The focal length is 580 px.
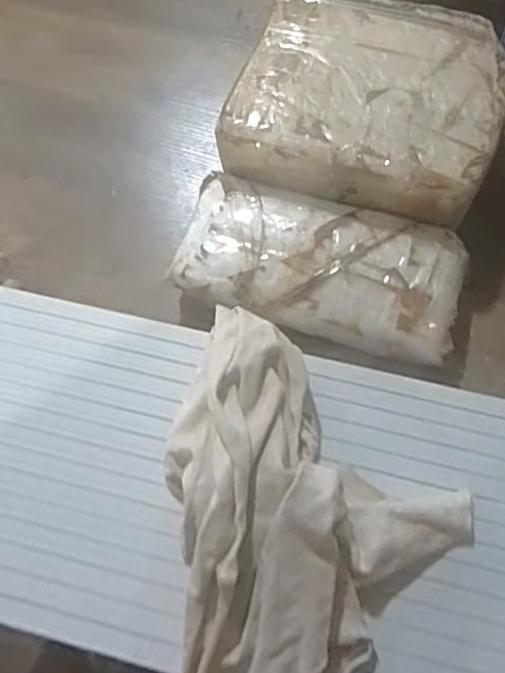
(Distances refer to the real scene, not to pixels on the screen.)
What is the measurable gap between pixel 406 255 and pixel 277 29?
0.775 ft

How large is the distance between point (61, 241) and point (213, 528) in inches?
13.40

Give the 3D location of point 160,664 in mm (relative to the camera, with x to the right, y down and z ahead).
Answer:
(-44, 166, 356)

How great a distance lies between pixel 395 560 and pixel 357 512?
3.2 centimetres

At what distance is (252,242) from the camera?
0.47 m

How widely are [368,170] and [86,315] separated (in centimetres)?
23.3

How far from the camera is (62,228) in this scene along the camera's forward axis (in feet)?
1.83

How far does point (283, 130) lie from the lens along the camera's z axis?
44.9 cm

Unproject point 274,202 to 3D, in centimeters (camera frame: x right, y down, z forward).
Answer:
(1.9, -11.5, 47.5)

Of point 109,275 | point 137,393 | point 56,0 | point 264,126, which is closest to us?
point 137,393

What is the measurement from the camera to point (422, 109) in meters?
0.43

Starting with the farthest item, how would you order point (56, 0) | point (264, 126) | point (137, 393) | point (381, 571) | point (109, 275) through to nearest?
point (56, 0) → point (109, 275) → point (264, 126) → point (137, 393) → point (381, 571)

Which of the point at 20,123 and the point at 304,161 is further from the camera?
the point at 20,123

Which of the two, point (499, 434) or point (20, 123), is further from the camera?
point (20, 123)

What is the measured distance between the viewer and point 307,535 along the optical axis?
0.32 metres

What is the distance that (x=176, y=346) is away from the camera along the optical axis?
413 mm

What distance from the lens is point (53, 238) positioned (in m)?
0.56

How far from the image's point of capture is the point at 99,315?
0.43 m

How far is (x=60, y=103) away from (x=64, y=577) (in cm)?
45.7

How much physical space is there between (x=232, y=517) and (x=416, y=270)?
0.23 meters

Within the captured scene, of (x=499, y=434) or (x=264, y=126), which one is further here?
(x=264, y=126)

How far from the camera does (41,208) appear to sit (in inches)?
22.37

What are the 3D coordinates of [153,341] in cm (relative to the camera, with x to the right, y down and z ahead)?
(-6.5, -0.1, 41.7)
